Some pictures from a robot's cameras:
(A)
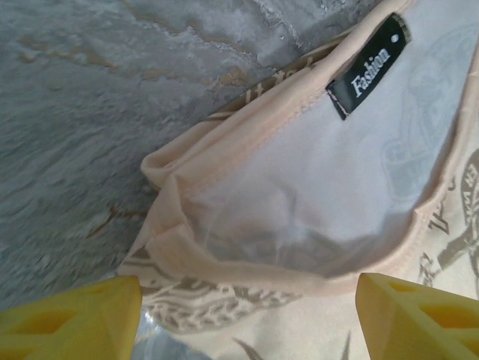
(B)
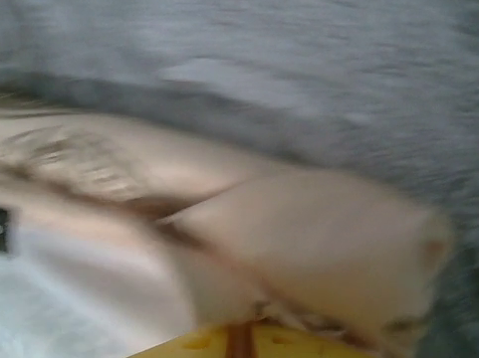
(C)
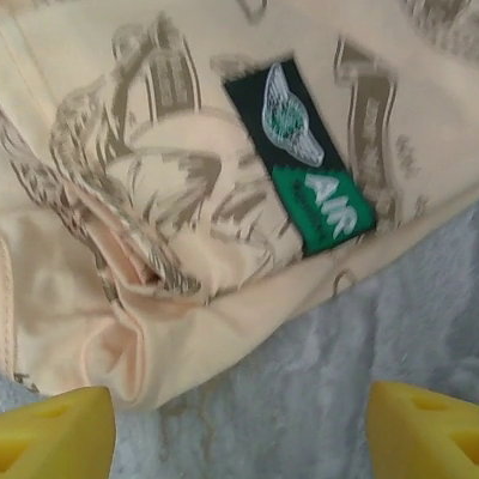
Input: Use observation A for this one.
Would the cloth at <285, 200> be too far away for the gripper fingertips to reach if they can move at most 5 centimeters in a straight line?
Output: no
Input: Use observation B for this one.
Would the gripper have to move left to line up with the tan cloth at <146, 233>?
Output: yes
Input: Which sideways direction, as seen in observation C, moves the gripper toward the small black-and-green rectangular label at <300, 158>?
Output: right
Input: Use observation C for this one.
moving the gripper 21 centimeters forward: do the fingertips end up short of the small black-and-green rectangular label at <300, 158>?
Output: no
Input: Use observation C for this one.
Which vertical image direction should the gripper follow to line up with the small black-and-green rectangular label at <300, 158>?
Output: up
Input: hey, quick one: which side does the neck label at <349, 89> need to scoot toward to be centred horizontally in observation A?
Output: left
